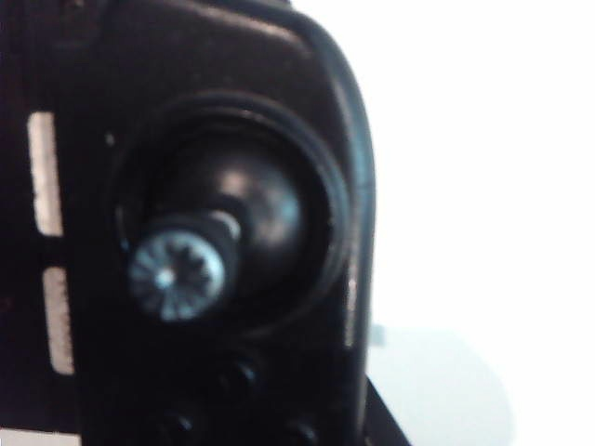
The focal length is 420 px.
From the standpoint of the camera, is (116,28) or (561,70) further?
(561,70)

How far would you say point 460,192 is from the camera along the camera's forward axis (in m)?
0.094

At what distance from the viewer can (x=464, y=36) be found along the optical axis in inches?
3.38

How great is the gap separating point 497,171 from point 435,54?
0.028 meters

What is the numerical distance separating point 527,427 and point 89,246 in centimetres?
11.0

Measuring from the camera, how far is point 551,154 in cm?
8.9

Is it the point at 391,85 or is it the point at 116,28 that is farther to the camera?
the point at 391,85

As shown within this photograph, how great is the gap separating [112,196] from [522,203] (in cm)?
8.2

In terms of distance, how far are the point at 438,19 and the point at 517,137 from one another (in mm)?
30

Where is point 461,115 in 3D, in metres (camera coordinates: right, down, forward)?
(0.034, -0.022, 0.090)

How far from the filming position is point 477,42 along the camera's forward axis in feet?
0.281

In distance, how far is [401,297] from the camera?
10.2 cm

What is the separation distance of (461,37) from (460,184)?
3.0 cm

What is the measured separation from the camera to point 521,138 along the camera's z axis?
0.089 m

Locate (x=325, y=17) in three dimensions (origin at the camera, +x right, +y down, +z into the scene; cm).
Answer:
(0.5, -4.2, 8.7)

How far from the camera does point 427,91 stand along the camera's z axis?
0.089 m

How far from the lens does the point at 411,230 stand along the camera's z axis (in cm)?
9.8

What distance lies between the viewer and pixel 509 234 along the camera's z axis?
0.095 meters

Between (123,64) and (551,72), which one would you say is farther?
(551,72)

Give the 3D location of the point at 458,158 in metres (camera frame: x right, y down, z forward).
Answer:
(0.034, -0.014, 0.092)

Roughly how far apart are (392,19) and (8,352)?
0.097m
